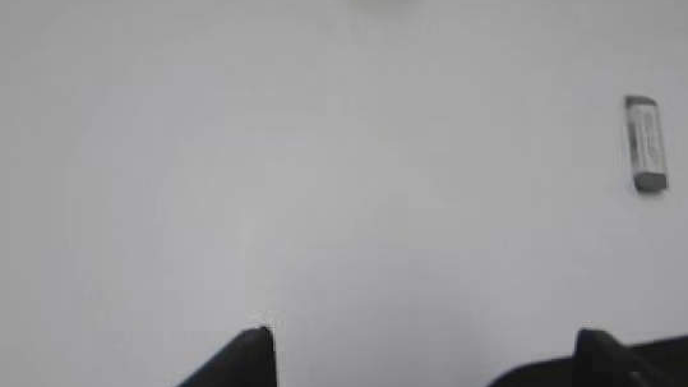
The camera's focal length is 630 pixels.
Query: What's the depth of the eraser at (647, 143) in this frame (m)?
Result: 0.362
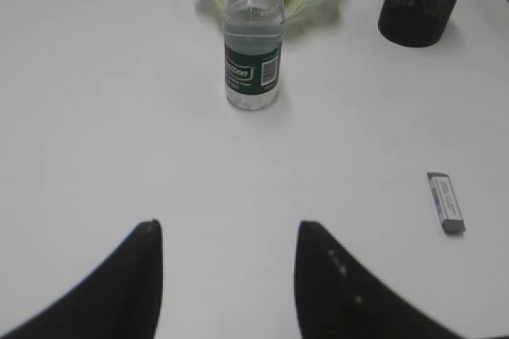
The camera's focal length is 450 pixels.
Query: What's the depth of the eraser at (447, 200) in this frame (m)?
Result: 0.393
